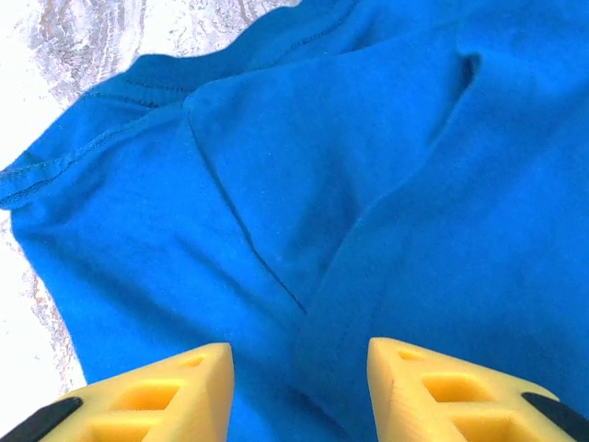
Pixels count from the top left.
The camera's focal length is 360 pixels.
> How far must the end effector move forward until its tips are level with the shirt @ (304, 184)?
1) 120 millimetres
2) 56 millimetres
2
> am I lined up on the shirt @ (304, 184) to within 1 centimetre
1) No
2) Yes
1
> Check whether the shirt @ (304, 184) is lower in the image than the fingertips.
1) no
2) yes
1
